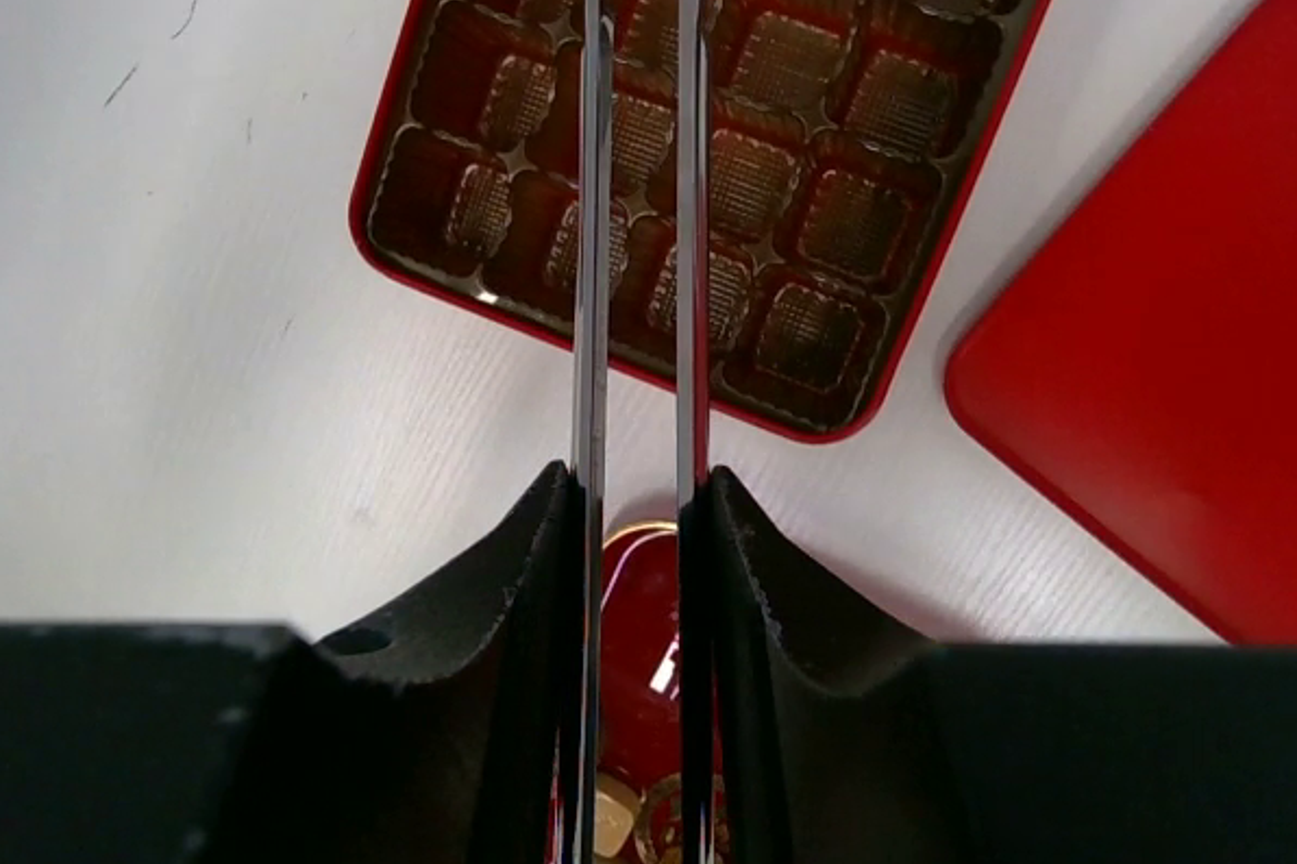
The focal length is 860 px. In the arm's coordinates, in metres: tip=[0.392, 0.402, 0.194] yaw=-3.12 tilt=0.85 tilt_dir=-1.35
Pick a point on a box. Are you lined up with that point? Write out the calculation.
Box: at (915, 99)
Spot straight below the gripper: (725, 426)
Gap right in the picture: about 0.056 m
Gap up in the picture: about 0.109 m
Picture right, in the arm's axes = (cos(yaw), sin(yaw)) = (cos(-3.12), sin(-3.12)) = (-1.000, -0.022)
Picture up, in the arm's axes = (-sin(yaw), cos(yaw)) = (0.022, -1.000)
Move = gap right * picture right + gap up * picture up = 0.056 * (-1.000, -0.022) + 0.109 * (0.022, -1.000) = (-0.054, -0.110) m
Goal = tip + move = (0.392, 0.402) + (-0.054, -0.110) = (0.338, 0.292) m
Distance to move = sqrt((-0.054)^2 + (-0.110)^2) = 0.123 m
Lined up (within 0.02 m)? 0.123 >= 0.02, so no
